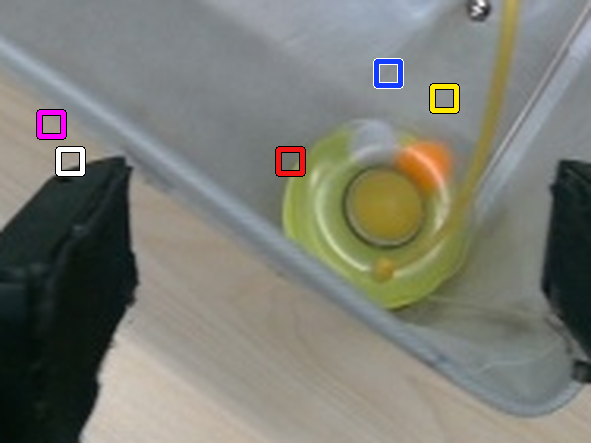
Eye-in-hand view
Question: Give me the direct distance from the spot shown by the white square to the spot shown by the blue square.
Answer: 18.0 cm.

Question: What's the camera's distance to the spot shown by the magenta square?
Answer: 37.3 cm.

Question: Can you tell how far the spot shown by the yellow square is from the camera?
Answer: 36.5 cm.

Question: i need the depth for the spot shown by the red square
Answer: 36.4 cm.

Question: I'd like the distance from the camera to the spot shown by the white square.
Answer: 37.2 cm.

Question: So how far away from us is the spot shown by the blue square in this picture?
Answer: 36.6 cm.

